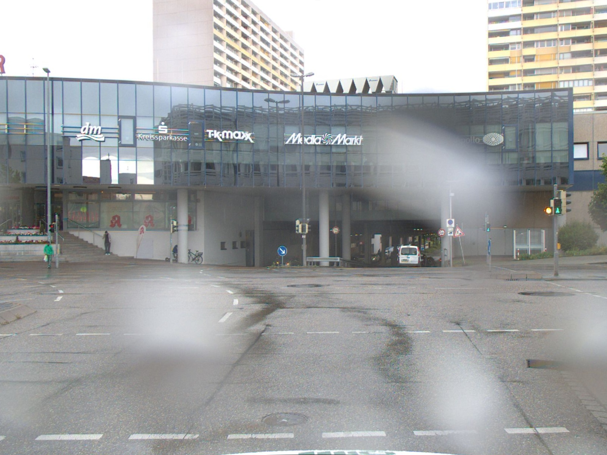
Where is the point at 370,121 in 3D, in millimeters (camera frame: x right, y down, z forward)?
(5218, -7828, 47440)

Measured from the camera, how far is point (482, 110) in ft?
154

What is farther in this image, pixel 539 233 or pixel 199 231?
pixel 539 233

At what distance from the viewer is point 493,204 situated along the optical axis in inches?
2135

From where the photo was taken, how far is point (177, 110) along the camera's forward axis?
43.9 m

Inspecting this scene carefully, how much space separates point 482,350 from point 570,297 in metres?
7.53

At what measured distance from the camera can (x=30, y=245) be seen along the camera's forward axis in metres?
42.2

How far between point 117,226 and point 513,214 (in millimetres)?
33575

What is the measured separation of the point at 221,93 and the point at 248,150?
445cm

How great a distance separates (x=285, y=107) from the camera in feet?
152

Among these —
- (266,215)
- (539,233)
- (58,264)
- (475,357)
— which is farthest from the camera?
(266,215)

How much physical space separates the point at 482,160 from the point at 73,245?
3148cm

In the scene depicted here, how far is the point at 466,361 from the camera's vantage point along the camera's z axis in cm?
712

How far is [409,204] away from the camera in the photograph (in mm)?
56546

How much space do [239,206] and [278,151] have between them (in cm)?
721

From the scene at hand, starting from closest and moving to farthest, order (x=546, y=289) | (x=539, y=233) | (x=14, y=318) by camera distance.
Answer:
(x=14, y=318), (x=546, y=289), (x=539, y=233)

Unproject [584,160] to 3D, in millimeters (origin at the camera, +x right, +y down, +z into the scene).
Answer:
(24037, -5486, 51982)

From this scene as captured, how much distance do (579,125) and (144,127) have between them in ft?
118

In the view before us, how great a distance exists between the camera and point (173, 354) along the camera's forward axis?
7734mm

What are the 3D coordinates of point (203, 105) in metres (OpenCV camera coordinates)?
(-7.25, -8.43, 44.72)

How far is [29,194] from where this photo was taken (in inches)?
1769

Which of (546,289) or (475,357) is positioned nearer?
(475,357)

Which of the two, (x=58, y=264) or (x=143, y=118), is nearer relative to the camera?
(x=58, y=264)
